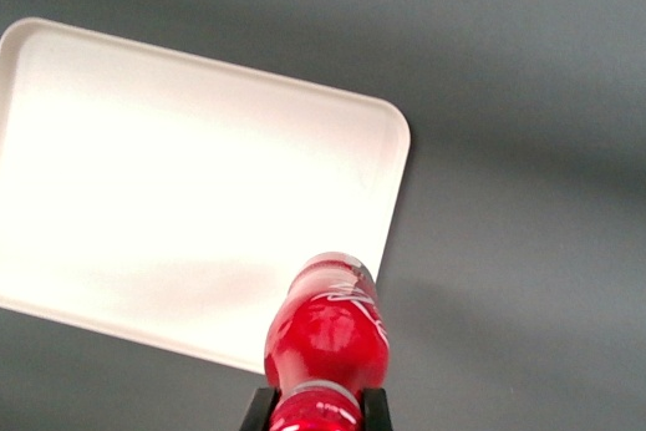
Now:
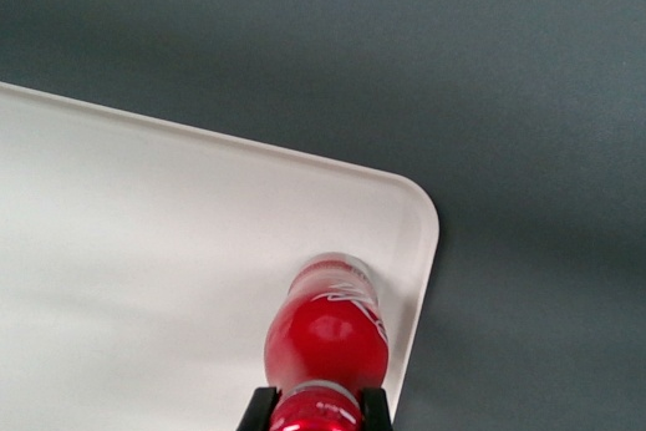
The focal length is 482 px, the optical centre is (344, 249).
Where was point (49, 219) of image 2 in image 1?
[133, 133]
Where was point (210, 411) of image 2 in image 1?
[249, 269]
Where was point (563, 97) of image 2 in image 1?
[501, 44]
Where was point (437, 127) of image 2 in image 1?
[410, 66]
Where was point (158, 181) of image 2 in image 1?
[211, 105]
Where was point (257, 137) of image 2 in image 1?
[281, 73]
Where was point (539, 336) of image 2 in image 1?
[480, 217]
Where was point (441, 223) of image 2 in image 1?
[412, 136]
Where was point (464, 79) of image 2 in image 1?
[430, 30]
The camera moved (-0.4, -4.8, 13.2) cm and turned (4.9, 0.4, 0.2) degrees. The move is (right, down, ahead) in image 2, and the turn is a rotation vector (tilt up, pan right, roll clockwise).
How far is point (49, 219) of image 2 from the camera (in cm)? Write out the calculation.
Same point in image 1: (133, 133)
Lens distortion: small
With the camera's turn undone = (133, 133) rotated by (-4.9, -0.4, -0.2) degrees = (132, 176)
Parallax in x = 132 - 49 = 83 px
Pixels from centre = 132 - 344 = -212 px
Depth = (focal length * move right - pixels from centre * move ahead) / parallax = (482 * (-0.4) - (-212) * 13.2) / 83 = (-192.8 - (-2798.4)) / 83 = 2605.6 / 83 = 31.4 cm
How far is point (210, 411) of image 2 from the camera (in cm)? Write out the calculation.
Same point in image 1: (249, 269)
Lens distortion: small
With the camera's turn undone = (249, 269) rotated by (-4.9, -0.4, -0.2) degrees = (245, 311)
Parallax in y = 311 - 411 = -100 px
Pixels from centre = 311 - 249 = 62 px
Depth = (focal length * move down - pixels from centre * move ahead) / parallax = (482 * (-4.8) - 62 * 13.2) / (-100) = (-2313.6 - 818.4) / (-100) = -3132 / (-100) = 31.3 cm
